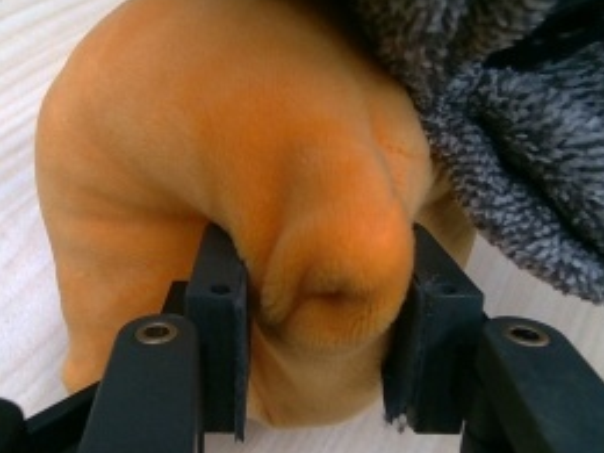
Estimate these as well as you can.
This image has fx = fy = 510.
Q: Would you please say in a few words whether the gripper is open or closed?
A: Partly open, around soft orange material
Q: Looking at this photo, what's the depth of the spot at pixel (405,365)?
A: Around 8.3 cm.
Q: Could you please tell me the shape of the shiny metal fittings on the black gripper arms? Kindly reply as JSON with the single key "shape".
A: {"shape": "round"}
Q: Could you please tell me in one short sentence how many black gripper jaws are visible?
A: There are two black gripper jaws visible.
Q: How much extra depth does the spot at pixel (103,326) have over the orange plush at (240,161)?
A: 3.6 cm farther.
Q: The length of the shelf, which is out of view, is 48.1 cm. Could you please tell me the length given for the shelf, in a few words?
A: 48.1 cm
